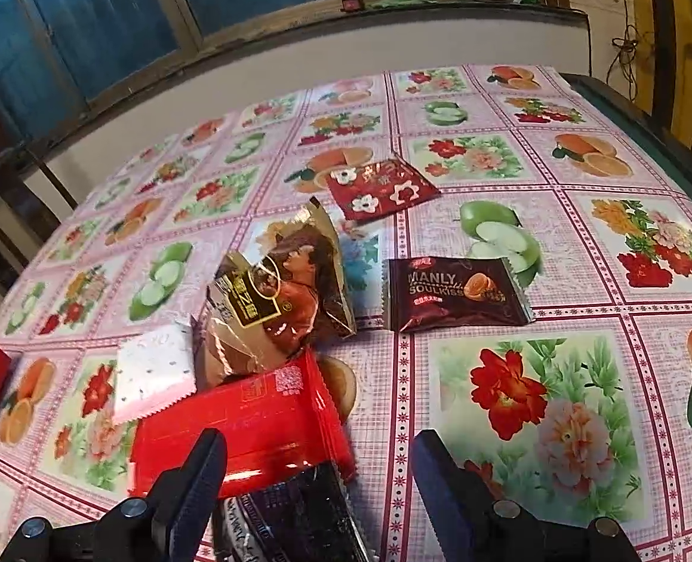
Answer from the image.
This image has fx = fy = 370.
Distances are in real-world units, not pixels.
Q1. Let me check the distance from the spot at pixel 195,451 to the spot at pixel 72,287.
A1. around 33.9 cm

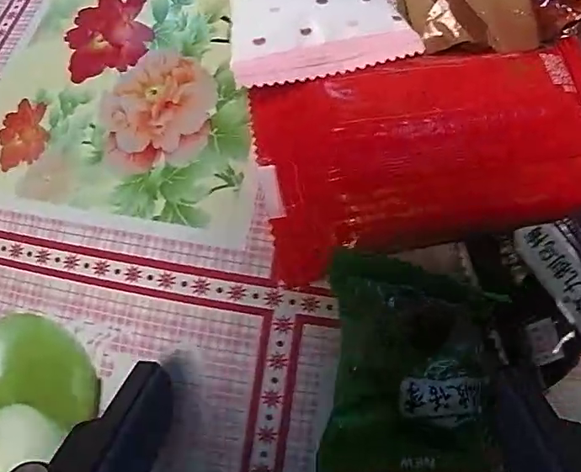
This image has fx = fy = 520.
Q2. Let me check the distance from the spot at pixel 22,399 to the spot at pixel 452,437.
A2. around 10.9 cm

